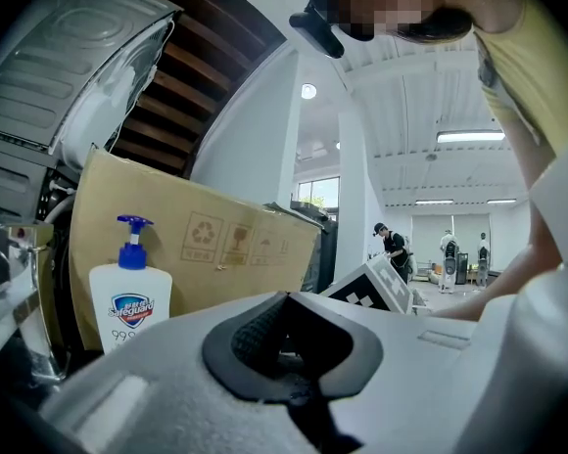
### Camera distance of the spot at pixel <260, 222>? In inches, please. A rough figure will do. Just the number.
10

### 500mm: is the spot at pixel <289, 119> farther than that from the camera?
Yes.

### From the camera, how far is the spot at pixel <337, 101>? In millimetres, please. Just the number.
1300

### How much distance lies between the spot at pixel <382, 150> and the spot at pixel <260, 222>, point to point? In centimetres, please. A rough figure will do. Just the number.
310

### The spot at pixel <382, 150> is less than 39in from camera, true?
No.

